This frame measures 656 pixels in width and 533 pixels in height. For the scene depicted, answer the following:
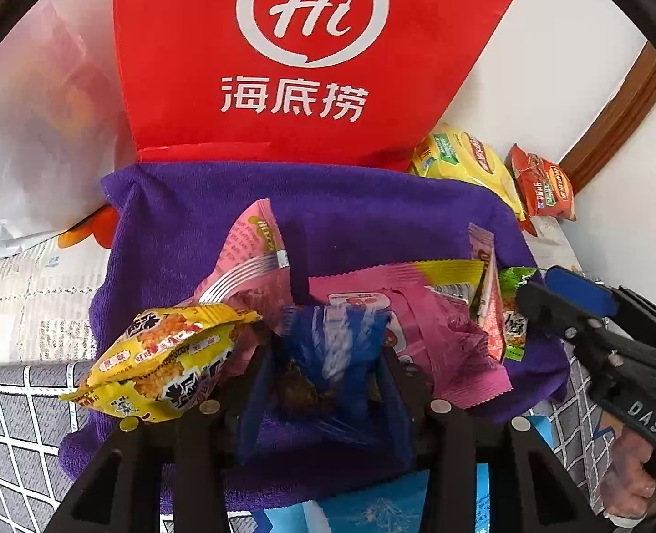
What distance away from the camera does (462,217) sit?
0.829 feet

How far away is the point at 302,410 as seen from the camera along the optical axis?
0.336 feet

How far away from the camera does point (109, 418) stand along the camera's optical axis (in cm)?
8.5

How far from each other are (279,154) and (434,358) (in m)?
0.170

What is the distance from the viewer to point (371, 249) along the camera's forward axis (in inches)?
8.42

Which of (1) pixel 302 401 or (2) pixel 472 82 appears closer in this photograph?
(1) pixel 302 401

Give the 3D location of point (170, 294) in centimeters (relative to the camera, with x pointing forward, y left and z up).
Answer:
(15.2, 9.6, -1.6)

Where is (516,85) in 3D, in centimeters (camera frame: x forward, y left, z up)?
(25.7, -25.6, 25.2)

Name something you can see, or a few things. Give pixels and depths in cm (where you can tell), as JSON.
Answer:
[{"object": "tall red bag", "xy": [307, 58], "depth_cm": 13.3}, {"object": "yellow noodle-snack packet", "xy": [170, 358], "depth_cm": 7.7}, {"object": "purple towel", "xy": [375, 217], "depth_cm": 23.0}, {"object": "white plastic bag", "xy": [33, 126]}, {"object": "crinkled blue packet", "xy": [334, 344], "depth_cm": 10.5}]

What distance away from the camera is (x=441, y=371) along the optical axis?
122 mm

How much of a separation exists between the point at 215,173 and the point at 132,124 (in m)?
0.074

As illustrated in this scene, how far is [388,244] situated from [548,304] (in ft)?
0.441

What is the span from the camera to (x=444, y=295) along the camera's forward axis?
137mm

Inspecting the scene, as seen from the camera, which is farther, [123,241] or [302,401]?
[123,241]

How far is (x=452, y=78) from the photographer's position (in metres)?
0.150

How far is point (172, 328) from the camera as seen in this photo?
3.10 inches

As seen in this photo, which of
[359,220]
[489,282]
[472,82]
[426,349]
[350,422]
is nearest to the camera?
[350,422]

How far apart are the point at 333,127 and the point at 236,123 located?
67 mm
